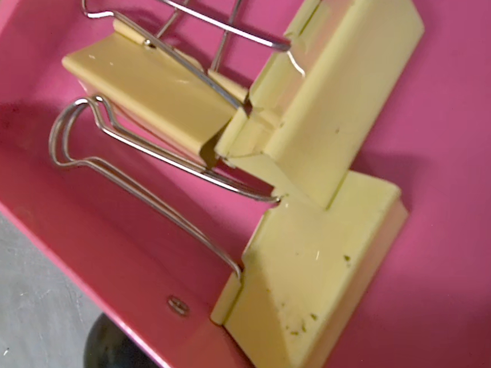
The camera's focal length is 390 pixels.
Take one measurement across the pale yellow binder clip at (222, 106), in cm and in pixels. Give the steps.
Real size: about 9.6 cm
Endpoints: (103, 39), (405, 211)
Apparent size = sqrt((405 - 103)^2 + (211 - 39)^2) = 348 px
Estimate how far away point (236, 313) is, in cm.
10.0
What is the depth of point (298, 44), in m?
0.095
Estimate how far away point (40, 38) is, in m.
0.117
